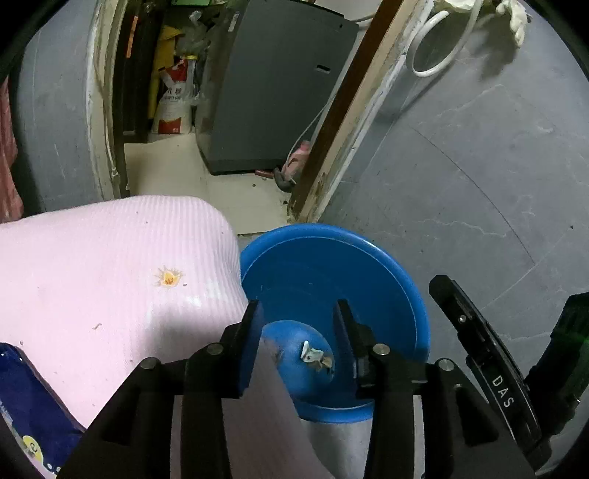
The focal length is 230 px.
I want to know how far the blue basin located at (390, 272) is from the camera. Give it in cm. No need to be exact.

~33 cm

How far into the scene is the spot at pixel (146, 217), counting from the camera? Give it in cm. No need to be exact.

~14 cm

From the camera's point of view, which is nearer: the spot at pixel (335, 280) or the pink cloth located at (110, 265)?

the pink cloth located at (110, 265)

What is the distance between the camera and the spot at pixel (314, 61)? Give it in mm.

~689 mm

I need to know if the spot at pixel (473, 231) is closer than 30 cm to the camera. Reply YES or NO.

NO

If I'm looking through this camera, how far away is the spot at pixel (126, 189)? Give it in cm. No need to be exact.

~56 cm

